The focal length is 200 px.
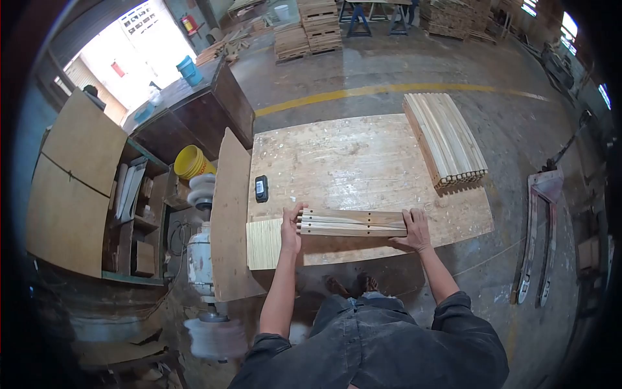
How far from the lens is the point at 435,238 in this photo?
0.603 meters

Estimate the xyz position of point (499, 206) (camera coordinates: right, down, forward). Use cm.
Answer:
(172.7, 16.1, 127.4)

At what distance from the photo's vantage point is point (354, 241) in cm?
64.2

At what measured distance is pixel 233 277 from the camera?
0.564 metres

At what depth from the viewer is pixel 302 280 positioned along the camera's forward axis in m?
1.355

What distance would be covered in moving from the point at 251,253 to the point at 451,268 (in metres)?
1.539

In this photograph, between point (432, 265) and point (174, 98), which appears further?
point (174, 98)

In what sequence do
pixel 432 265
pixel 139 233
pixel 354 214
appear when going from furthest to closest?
pixel 139 233 → pixel 354 214 → pixel 432 265

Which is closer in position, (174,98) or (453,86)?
(174,98)

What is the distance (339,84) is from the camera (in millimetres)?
2109

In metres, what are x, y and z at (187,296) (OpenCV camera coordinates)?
(-1.251, 1.032, 1.423)

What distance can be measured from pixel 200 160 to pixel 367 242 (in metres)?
1.580

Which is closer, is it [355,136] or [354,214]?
[354,214]

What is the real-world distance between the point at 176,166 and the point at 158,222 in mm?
617

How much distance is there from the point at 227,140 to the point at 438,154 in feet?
2.539

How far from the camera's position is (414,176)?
70.2 cm

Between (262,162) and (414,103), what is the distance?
2.343ft

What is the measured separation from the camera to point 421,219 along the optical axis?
0.577 m

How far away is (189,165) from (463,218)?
6.226ft

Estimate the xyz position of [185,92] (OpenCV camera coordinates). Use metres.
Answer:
(-1.063, -0.788, 1.222)

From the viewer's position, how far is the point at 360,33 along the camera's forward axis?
2464 millimetres

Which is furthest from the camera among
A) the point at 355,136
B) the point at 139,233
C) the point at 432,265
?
the point at 139,233

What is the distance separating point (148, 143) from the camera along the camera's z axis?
1.334 metres
